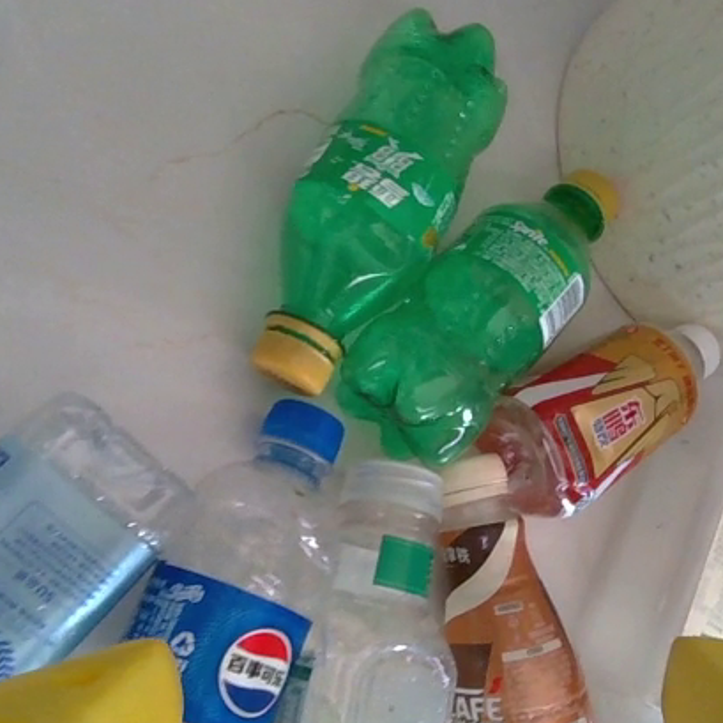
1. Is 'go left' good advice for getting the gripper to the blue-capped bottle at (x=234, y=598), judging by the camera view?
yes
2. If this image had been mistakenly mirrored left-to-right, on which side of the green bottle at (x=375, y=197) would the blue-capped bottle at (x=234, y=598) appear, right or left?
right
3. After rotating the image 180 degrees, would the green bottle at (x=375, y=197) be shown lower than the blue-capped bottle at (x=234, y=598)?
yes
